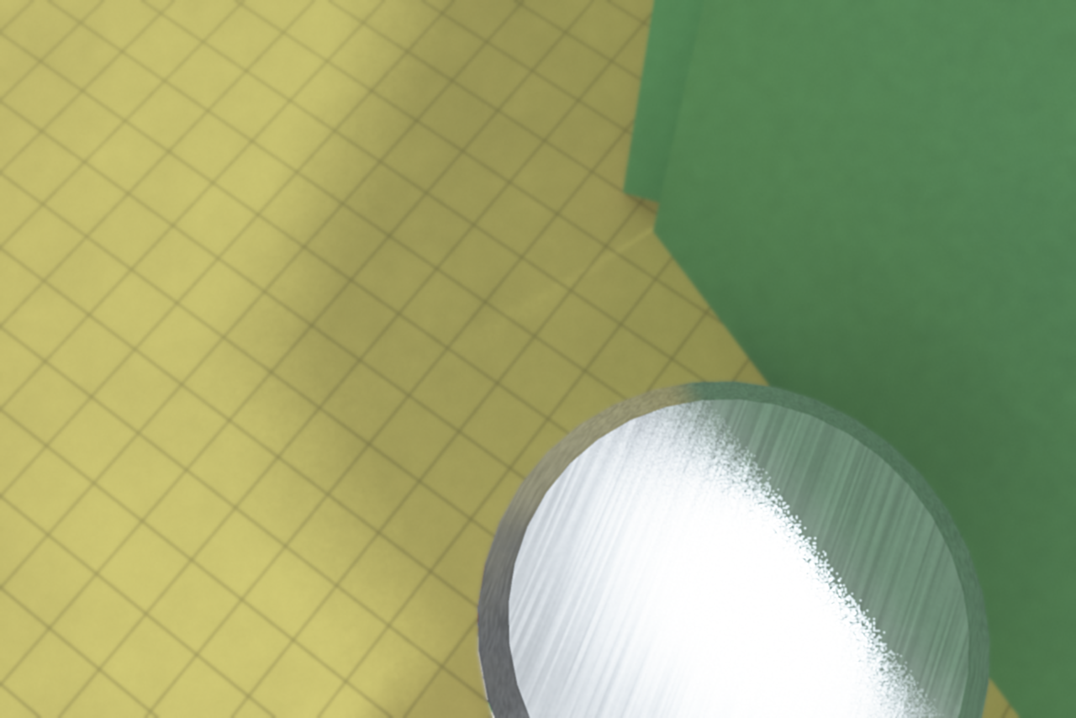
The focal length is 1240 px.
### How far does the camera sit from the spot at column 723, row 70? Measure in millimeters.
231

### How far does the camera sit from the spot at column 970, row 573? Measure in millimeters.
161

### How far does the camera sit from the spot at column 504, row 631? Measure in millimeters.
156

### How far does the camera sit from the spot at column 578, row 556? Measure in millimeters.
159

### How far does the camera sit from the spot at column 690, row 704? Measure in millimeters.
153

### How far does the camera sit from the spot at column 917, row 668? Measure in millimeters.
154

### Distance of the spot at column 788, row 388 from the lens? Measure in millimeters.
286

